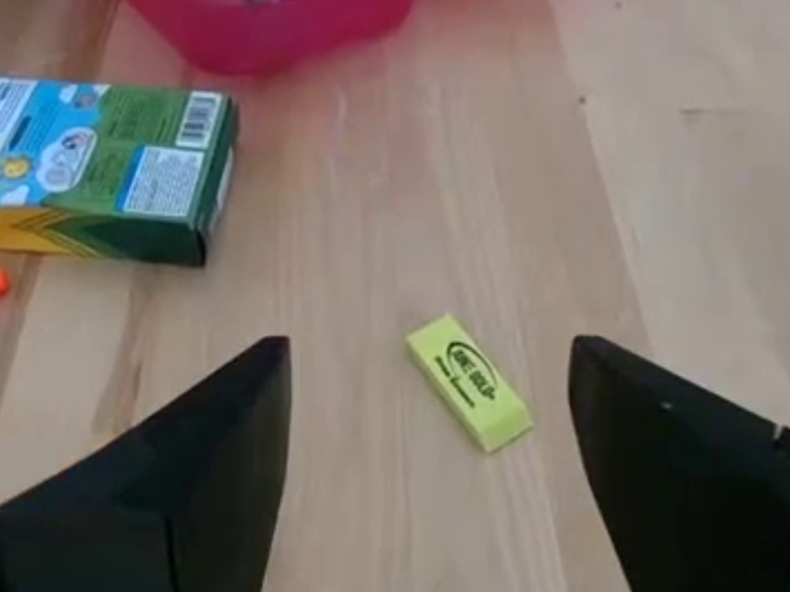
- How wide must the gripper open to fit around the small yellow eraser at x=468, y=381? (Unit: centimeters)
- About 2.1 centimeters across.
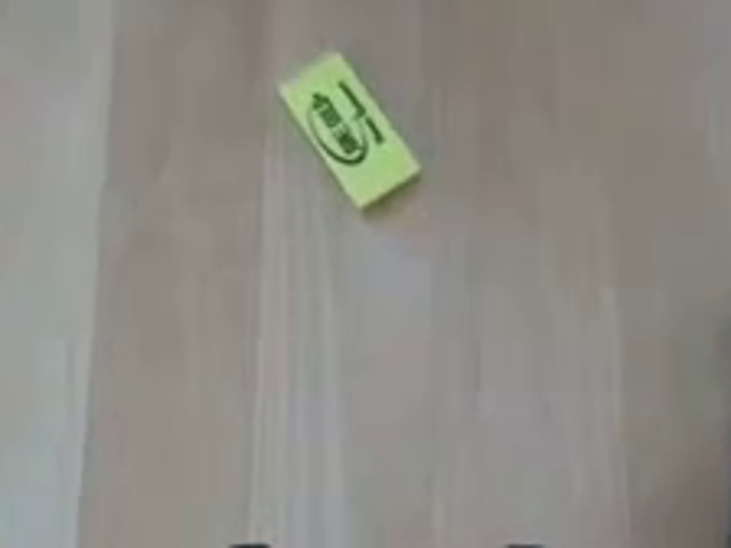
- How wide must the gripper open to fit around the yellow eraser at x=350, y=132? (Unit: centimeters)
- About 2.1 centimeters across.
